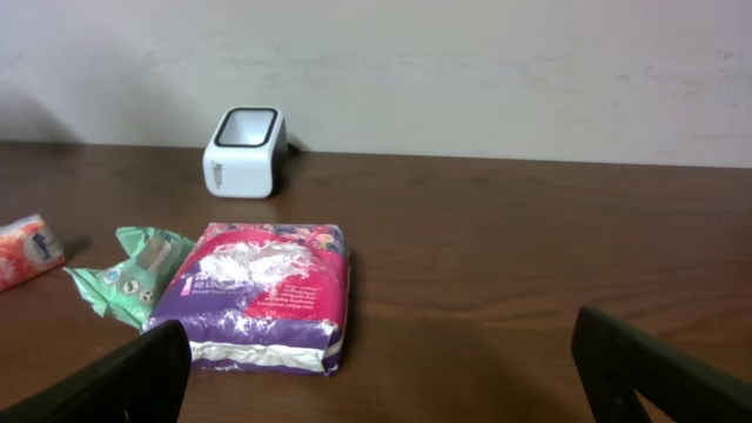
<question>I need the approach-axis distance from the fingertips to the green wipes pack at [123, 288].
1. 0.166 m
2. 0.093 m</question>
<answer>1.</answer>
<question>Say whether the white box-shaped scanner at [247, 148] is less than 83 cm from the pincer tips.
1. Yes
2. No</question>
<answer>1.</answer>
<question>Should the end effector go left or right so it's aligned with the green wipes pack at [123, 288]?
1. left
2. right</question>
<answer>1.</answer>
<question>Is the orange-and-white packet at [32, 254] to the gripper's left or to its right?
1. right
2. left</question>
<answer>2.</answer>
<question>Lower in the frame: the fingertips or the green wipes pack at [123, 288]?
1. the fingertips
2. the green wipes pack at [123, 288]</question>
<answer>1.</answer>
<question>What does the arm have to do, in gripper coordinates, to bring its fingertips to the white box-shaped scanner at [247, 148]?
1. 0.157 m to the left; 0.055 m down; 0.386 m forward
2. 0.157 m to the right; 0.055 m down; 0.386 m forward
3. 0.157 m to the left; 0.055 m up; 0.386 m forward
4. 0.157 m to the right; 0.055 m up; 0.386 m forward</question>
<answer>1.</answer>
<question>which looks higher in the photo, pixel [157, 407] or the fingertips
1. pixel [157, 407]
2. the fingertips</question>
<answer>2.</answer>
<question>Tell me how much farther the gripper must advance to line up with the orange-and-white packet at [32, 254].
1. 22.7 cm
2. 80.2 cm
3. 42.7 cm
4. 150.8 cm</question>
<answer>1.</answer>
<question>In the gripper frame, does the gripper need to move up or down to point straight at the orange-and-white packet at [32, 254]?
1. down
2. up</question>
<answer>1.</answer>
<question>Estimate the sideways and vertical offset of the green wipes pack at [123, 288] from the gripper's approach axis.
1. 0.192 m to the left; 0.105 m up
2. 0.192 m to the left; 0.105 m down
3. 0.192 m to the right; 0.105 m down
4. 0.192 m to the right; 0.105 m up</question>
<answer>2.</answer>
